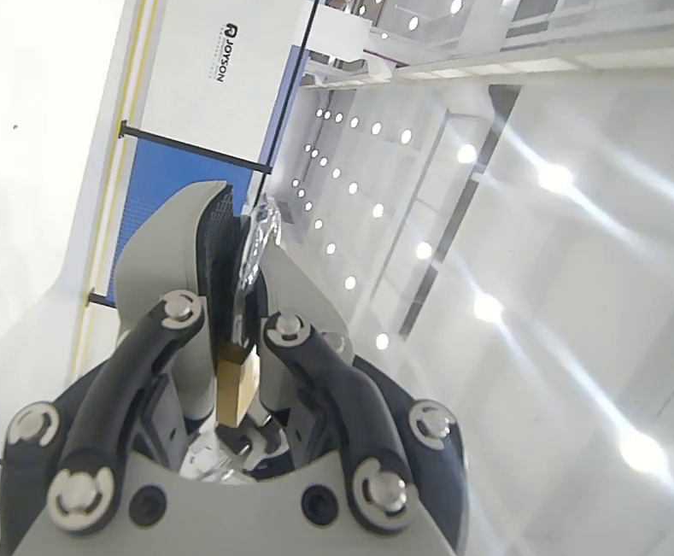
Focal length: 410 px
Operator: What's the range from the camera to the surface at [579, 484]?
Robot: Looks like 7.43m.
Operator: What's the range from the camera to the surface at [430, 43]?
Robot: Looks like 10.12m.
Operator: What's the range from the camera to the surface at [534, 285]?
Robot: Looks like 8.29m.
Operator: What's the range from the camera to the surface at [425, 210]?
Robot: Looks like 10.22m.
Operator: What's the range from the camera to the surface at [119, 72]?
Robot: Looks like 2.36m.
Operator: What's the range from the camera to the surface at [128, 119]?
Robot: Looks like 2.80m.
